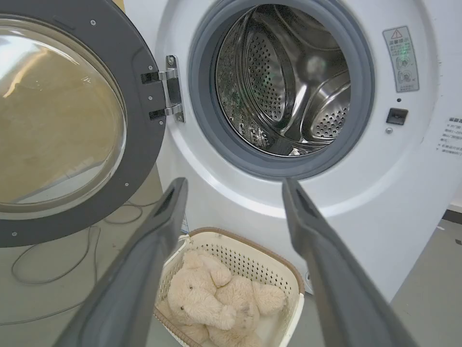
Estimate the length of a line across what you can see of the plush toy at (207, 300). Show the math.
Physical size ≈ 15.2 cm
Edge pixels: (170, 280), (235, 315)
Apparent size = sqrt((235 - 170)^2 + (315 - 280)^2) = 74 px
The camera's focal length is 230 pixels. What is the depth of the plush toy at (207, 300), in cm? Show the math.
Distance from the camera = focal length * physical size / apparent size = 230 * 15.2 / 74 = 47.2 cm
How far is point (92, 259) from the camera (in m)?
0.709
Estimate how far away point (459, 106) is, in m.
0.264
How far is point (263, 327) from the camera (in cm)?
50.2
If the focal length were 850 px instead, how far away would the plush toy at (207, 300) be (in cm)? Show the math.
Distance from the camera = focal length * physical size / apparent size = 850 * 15.2 / 74 = 174.6 cm
